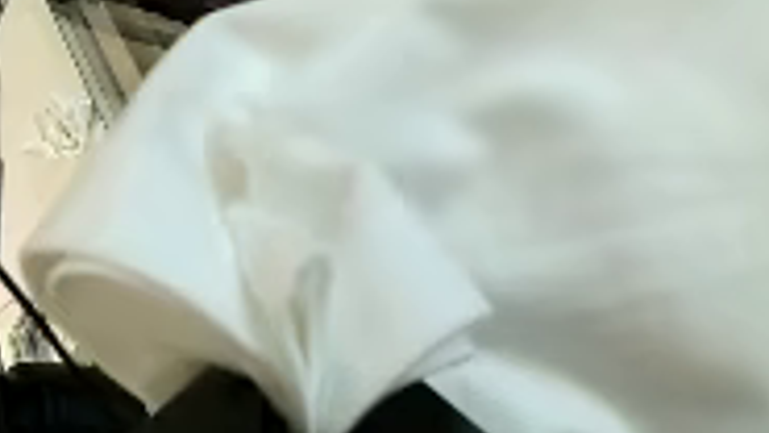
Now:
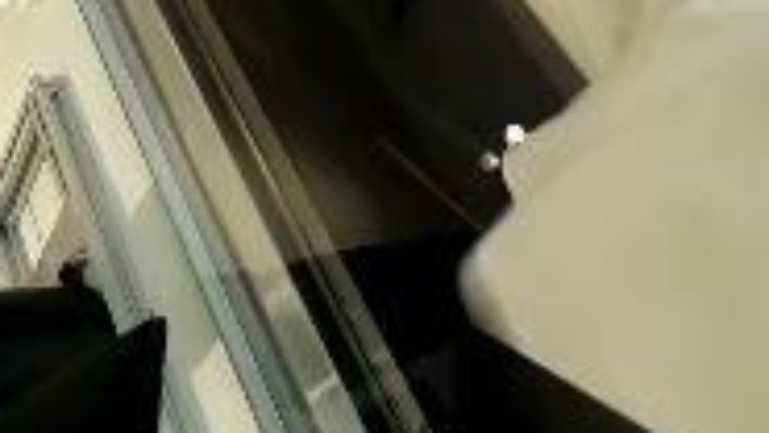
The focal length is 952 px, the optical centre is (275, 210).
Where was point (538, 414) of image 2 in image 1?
on the gripper
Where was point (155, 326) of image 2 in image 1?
on the gripper
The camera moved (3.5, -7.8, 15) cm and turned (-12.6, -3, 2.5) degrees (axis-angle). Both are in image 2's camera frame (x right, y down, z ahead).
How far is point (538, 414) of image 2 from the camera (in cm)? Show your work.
Match in image 1: it moves with the camera, so can't triangulate
Depth ≈ 13.3 cm
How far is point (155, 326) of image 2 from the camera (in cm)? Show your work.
Match in image 1: it moves with the camera, so can't triangulate
Depth ≈ 15.7 cm
